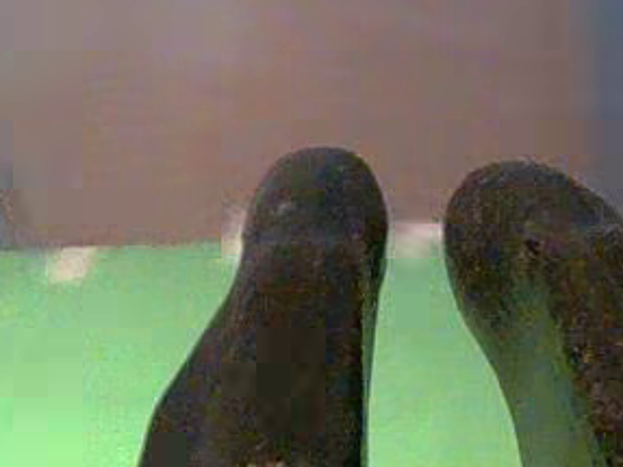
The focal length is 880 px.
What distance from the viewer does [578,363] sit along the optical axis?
0.065m

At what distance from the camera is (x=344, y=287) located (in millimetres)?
71

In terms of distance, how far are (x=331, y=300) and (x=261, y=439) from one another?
1.3 cm

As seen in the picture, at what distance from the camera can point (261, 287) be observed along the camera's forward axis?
2.82 inches

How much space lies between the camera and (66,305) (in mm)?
574

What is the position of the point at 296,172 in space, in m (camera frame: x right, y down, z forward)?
(-0.002, -0.007, 0.097)

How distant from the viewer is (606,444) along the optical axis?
6.1 cm

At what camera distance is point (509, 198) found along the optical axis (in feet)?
0.293

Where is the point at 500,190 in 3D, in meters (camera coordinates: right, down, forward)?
(0.020, -0.005, 0.092)

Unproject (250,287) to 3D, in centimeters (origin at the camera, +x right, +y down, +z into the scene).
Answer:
(-0.5, 0.4, 7.3)

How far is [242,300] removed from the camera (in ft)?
0.236

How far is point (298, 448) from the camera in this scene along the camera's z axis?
0.059 metres

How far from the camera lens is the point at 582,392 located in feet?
0.209
